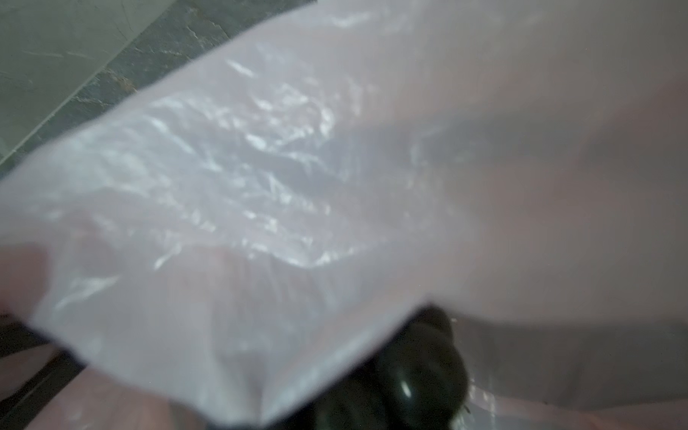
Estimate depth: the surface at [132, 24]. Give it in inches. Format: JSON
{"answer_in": 12.9}
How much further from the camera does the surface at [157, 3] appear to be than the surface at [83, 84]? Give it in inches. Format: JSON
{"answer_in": 2.5}
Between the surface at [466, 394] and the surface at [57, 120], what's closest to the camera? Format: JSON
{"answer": "surface at [466, 394]"}
